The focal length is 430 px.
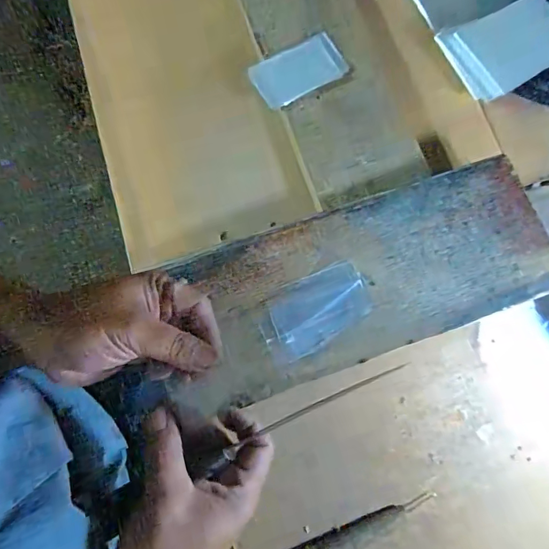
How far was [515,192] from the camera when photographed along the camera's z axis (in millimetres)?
527

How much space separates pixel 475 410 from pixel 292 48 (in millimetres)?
514

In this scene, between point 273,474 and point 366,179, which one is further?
point 366,179

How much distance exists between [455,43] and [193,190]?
430 millimetres

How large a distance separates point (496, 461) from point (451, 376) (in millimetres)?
106

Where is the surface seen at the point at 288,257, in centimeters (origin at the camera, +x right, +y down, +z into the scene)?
(1.6, -2.1, 49.8)

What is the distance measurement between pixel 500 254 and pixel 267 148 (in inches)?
12.28

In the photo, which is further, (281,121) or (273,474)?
(281,121)

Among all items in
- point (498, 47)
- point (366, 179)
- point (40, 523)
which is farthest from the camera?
point (498, 47)

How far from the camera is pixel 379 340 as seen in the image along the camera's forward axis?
487mm

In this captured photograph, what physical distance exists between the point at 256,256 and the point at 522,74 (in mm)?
516

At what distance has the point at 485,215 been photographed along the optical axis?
0.516 m

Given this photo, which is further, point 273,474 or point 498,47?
point 498,47

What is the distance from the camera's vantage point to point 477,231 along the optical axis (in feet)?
1.680

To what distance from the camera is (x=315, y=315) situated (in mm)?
482

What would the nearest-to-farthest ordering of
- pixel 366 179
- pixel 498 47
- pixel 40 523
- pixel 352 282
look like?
pixel 40 523 < pixel 352 282 < pixel 366 179 < pixel 498 47

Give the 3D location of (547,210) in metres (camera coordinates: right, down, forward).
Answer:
(0.383, -0.090, 0.601)

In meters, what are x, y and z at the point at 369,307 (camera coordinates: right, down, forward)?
(0.108, 0.037, 0.490)

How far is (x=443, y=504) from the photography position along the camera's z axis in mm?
498

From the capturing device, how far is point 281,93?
1.811 ft

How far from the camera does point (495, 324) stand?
550 millimetres

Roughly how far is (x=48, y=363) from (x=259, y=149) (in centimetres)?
36.6

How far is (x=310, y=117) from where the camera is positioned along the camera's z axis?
559mm
